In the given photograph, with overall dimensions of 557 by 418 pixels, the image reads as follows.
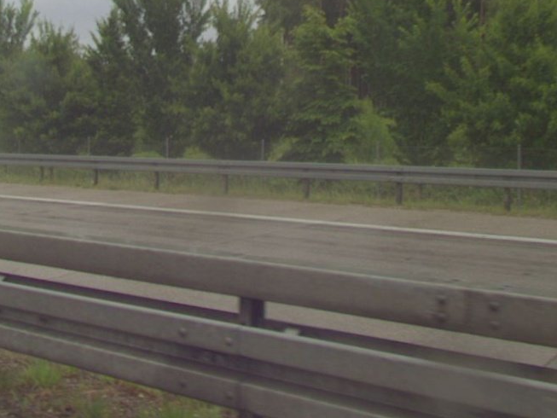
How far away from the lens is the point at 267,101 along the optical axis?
71.1 feet

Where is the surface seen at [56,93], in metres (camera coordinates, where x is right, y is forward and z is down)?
(-6.88, 25.68, -3.44)

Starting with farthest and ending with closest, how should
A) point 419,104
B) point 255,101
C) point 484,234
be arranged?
point 255,101 → point 419,104 → point 484,234

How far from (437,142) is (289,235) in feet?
27.7

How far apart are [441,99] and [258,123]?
4.80m

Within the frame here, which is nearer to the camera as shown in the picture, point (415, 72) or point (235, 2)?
point (415, 72)

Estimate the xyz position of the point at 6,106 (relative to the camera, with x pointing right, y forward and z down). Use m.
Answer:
(-8.76, 26.37, -3.15)

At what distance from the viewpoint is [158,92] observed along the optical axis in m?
23.5

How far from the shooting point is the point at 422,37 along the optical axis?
18.9 meters

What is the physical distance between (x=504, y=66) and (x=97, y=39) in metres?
12.3

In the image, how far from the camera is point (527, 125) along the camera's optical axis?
18.0 m

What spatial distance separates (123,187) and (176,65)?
13.8 ft

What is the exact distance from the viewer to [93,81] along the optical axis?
87.0 feet

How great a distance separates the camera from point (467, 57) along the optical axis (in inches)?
750

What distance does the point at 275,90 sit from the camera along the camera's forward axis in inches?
876

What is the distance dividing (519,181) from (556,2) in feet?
16.7

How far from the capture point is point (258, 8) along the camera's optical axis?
889 inches

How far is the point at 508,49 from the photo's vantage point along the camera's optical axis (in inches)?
733

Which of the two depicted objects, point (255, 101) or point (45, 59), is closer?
point (255, 101)

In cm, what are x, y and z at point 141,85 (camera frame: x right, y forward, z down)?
(-396, 2418, -344)

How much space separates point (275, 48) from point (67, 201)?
7.69m

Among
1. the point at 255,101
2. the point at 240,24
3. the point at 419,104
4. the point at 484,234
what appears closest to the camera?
the point at 484,234

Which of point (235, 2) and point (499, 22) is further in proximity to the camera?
point (235, 2)
